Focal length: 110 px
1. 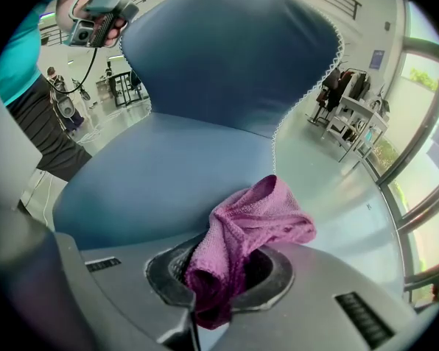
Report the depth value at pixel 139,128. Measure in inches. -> ~9.5in
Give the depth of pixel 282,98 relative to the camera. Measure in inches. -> ~6.7in
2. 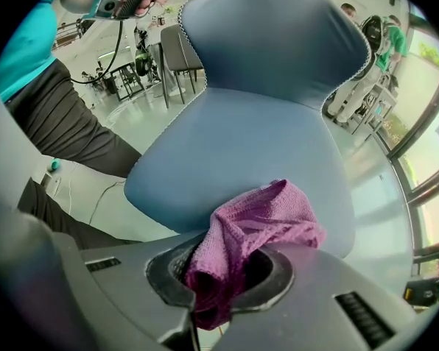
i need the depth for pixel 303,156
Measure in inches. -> ~6.2in
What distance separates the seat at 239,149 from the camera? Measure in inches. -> ~6.7in
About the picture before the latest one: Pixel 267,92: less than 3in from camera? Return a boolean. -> False
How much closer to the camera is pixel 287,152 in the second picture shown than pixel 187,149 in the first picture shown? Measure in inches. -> 1.3in
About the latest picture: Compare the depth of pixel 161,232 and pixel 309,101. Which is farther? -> Pixel 161,232
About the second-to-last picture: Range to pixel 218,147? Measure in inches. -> ~8.1in
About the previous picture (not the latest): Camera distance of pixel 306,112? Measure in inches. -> ~91.4in
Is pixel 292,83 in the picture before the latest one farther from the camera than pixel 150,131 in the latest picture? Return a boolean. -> False
